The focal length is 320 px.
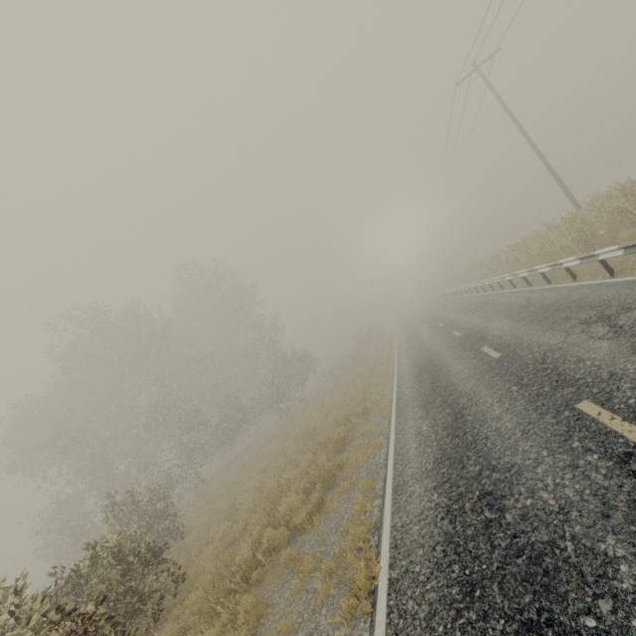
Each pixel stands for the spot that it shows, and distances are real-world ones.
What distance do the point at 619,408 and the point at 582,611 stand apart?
273cm

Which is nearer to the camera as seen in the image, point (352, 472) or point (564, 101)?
point (352, 472)

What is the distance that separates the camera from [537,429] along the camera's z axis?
16.0 ft

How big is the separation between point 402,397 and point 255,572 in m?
7.11

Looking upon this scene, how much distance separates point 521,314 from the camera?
11052 mm

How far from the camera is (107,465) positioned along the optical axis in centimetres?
2277

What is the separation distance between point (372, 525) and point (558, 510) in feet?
11.0

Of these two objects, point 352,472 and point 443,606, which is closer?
point 443,606

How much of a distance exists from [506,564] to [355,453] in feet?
23.9

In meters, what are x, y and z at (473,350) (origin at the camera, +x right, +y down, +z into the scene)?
(5.30, 1.13, 10.89)

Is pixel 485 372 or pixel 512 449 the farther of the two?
pixel 485 372

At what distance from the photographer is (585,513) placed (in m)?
3.21

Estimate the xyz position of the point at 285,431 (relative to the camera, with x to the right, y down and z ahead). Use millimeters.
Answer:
(-2370, 8354, 23406)

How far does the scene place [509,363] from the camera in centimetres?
783

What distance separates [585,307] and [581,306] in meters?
0.25

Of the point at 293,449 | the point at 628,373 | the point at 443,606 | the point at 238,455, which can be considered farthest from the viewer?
the point at 238,455

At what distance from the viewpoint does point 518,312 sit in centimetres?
1154

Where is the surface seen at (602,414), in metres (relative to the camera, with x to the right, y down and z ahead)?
(3.81, 1.30, 4.27)

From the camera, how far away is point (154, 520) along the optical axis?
520 inches

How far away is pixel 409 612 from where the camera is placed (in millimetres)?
3630

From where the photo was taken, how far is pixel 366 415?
1328 cm

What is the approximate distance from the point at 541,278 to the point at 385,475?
13292mm

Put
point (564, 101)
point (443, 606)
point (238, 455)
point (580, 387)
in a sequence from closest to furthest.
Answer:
point (443, 606) → point (580, 387) → point (238, 455) → point (564, 101)
